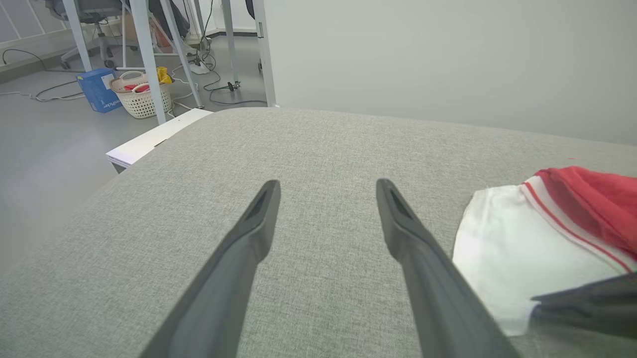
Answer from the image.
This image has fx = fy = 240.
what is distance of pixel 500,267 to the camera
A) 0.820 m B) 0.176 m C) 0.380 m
B
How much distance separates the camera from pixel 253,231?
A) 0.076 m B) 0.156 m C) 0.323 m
A
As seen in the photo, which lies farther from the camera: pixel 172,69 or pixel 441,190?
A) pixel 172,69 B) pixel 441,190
A
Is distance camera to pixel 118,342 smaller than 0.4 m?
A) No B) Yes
B
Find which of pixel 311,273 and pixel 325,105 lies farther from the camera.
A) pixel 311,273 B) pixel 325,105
B
